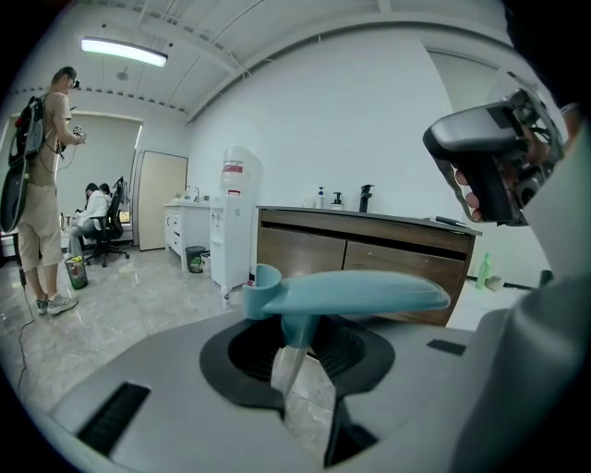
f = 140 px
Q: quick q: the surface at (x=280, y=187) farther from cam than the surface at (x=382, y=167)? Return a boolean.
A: True
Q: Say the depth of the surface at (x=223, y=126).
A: 157.5 cm
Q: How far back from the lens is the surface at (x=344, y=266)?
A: 44.3 cm
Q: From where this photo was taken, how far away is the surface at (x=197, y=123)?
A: 216.1 cm
